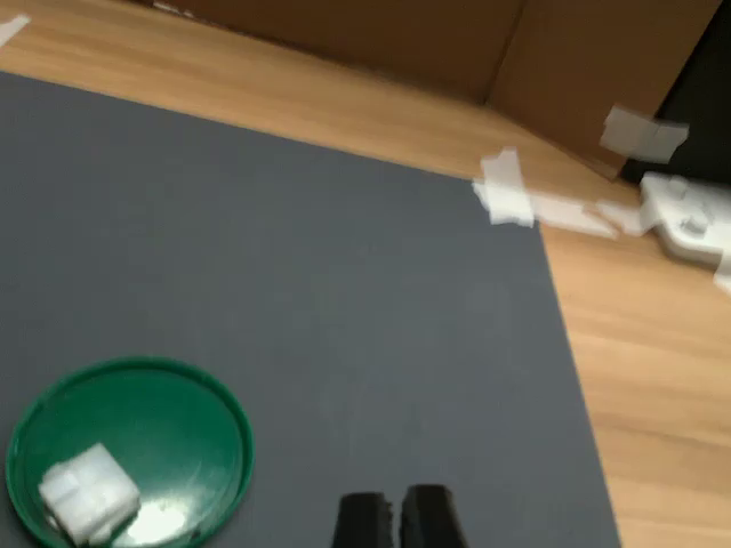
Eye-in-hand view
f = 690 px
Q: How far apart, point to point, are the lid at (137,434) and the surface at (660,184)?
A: Somewhere around 40.7 centimeters.
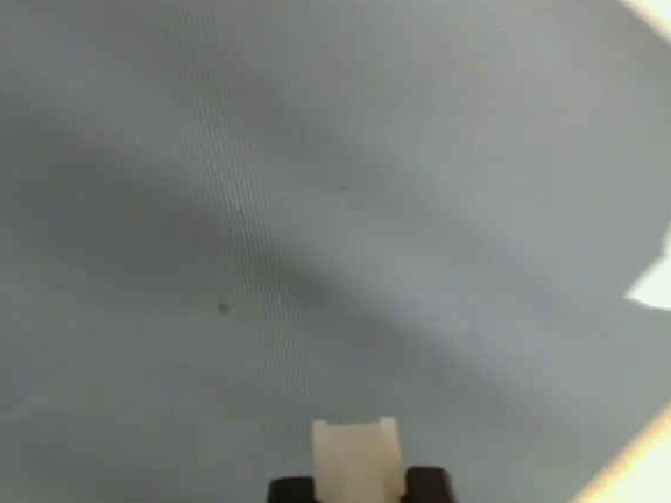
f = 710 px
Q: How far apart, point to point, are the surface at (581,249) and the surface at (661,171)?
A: Somewhere around 2.4 centimeters.
